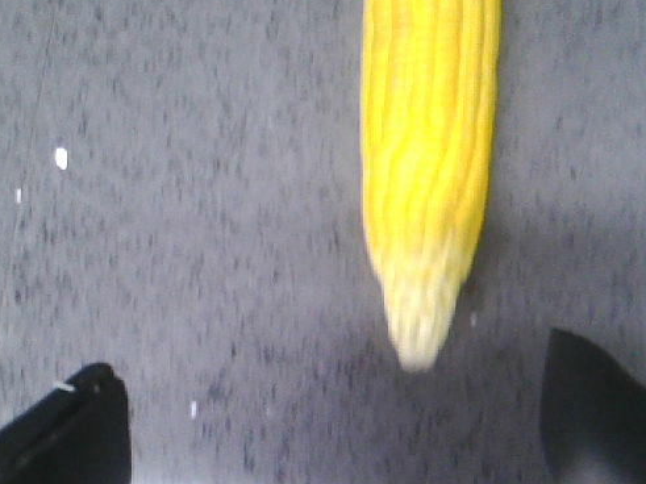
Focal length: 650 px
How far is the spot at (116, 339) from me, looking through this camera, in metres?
Approximately 0.243 m
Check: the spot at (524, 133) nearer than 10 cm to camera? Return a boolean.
False
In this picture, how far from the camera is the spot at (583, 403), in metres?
Approximately 0.102 m
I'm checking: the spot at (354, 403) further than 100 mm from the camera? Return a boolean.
True
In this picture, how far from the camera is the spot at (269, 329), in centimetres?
Approximately 24.4 cm
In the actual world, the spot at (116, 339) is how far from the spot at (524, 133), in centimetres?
Approximately 17.9 cm
